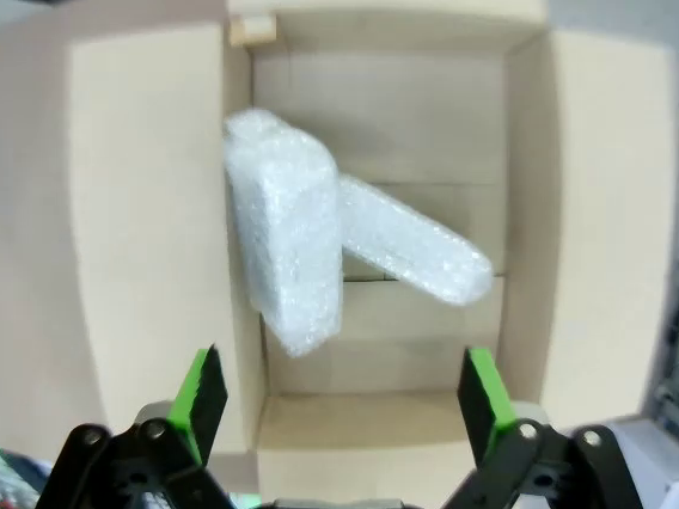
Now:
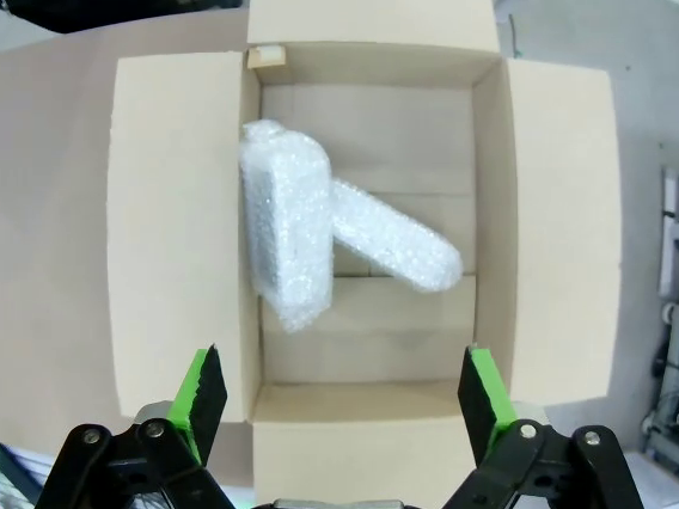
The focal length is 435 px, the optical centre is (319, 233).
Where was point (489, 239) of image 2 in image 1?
[522, 240]
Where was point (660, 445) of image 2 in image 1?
[672, 413]
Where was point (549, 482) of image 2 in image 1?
on the gripper
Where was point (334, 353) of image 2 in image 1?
[344, 363]
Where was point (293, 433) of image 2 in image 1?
[300, 463]
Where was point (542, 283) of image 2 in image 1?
[582, 301]
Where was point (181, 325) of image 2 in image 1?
[168, 358]
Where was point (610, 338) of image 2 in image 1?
[648, 357]
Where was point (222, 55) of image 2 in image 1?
[197, 32]
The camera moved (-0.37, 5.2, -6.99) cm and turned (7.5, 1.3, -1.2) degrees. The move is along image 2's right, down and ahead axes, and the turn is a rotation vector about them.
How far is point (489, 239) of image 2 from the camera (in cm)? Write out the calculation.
Match in image 1: (522, 240)
Lens distortion: too large to triangulate
Depth by eye ≈ 44.0 cm
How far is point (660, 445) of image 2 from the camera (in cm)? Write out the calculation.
Match in image 1: (672, 413)
Lens distortion: too large to triangulate
Depth by eye ≈ 119.9 cm
